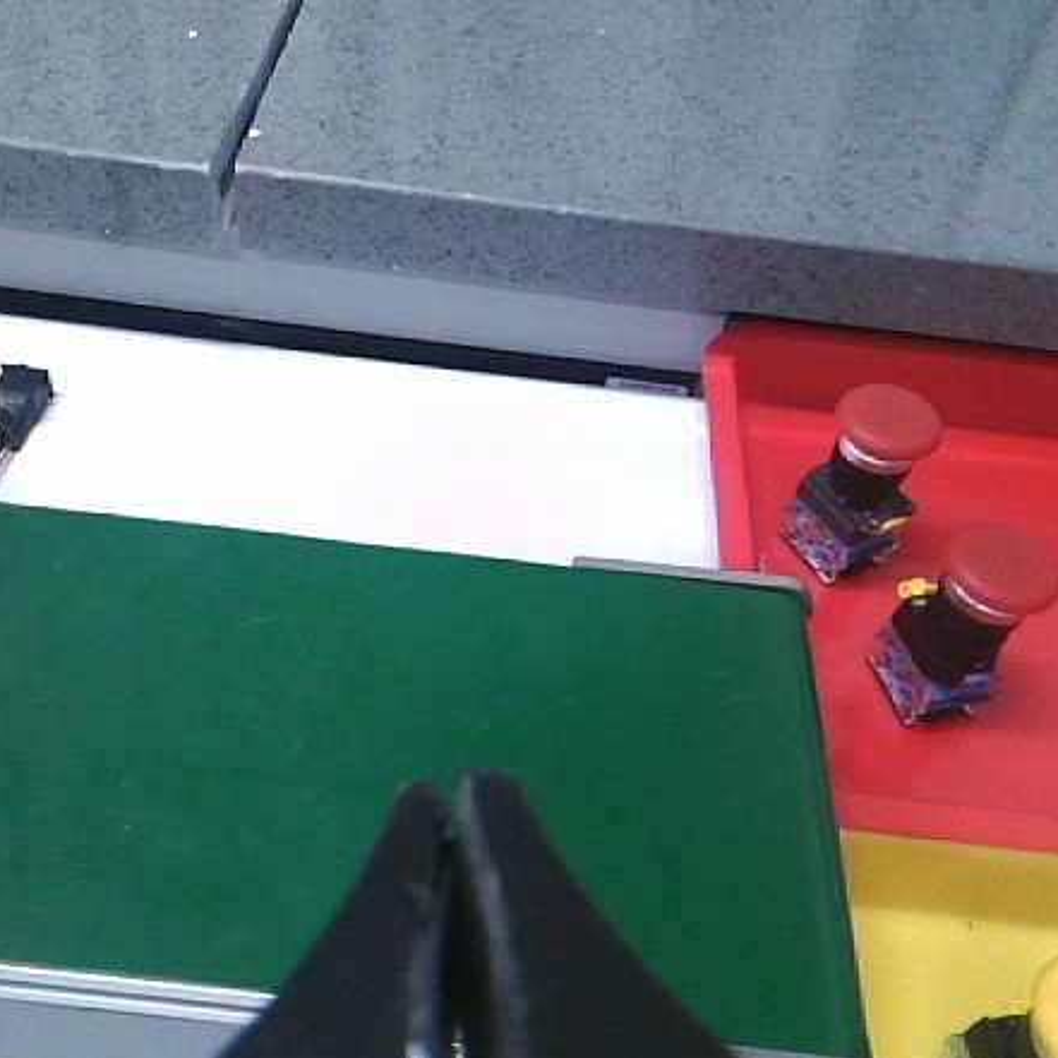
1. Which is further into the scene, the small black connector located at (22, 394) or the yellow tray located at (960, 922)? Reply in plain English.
Farther: the small black connector
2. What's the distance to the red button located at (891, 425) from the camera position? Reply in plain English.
430 millimetres, roughly.
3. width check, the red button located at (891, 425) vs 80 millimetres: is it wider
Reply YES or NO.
NO
